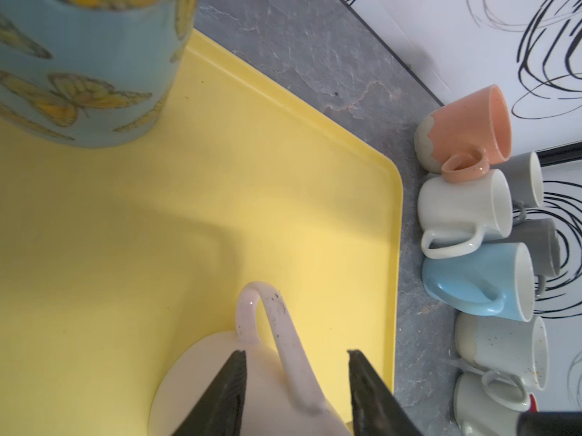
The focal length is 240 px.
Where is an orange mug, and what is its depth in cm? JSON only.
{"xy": [464, 133], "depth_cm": 30.0}
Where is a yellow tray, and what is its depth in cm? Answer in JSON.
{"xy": [110, 247], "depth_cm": 13.4}
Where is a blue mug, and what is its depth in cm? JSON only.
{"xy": [483, 282], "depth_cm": 27.2}
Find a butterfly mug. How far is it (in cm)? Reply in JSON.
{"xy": [71, 67], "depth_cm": 7.1}
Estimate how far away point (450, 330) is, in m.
0.38
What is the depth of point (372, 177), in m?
0.28
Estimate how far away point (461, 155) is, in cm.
31.0
